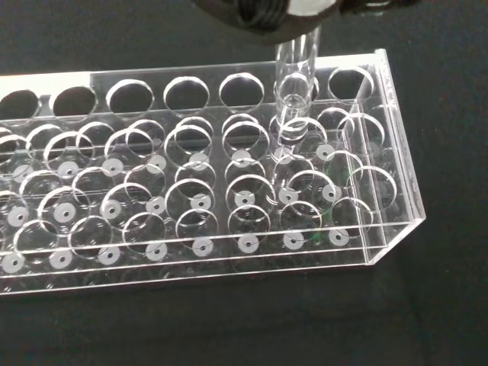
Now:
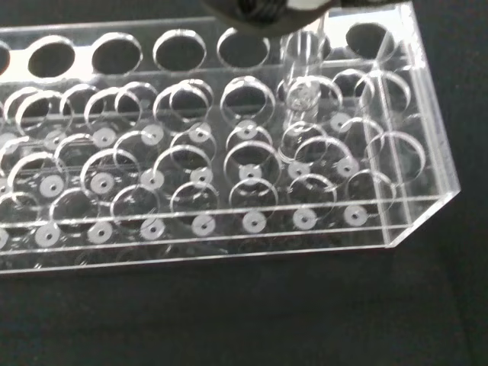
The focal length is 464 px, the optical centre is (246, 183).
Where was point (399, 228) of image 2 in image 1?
[377, 248]
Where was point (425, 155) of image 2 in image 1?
[398, 185]
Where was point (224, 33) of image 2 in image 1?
[225, 79]
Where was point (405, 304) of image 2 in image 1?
[383, 316]
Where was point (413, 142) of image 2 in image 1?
[388, 175]
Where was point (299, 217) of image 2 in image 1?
[288, 239]
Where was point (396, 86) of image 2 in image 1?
[373, 125]
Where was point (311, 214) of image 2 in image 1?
[299, 237]
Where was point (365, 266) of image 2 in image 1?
[348, 282]
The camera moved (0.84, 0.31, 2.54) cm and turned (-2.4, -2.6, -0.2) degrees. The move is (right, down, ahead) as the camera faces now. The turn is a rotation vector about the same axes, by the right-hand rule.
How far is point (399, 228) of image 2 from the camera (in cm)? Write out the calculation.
Same point in image 1: (377, 248)
Lens distortion: small
Corrected for the turn = (377, 248) rotated by (2.4, 2.6, 0.2) degrees = (399, 230)
Shift in y = 230 - 228 = 2 px, too small to triangulate
Depth ≈ 19.7 cm
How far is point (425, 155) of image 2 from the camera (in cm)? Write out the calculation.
Same point in image 1: (398, 185)
Lens distortion: small
Corrected for the turn = (398, 185) rotated by (2.4, 2.6, 0.2) degrees = (422, 166)
Shift in y = 166 - 155 = 11 px
Pixels from centre = 166 - 183 = -17 px
Depth = (focal length × move down - pixels from centre × move ahead) / shift = (464 × 0.31 - (-17) × 2.54) / 11 = (143.84 - (-43.18)) / 11 = 187.02 / 11 = 17.0 cm
